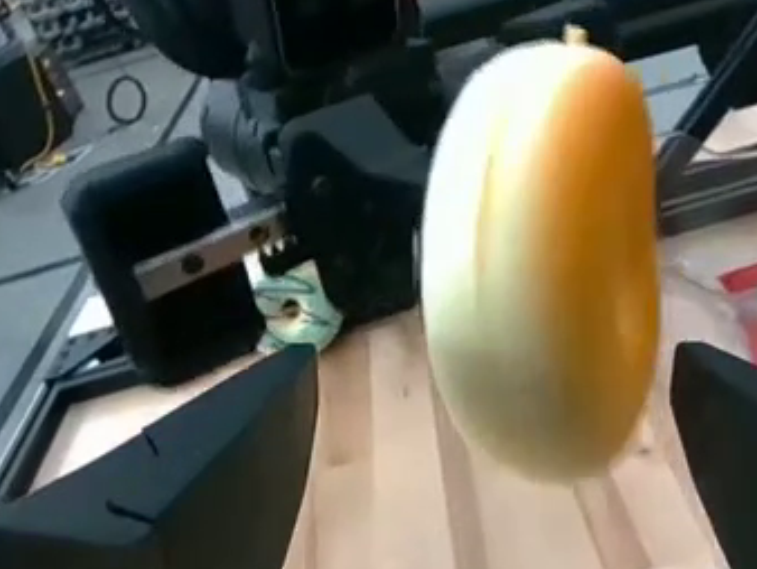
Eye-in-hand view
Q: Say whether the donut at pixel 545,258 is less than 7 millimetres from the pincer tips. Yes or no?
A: no
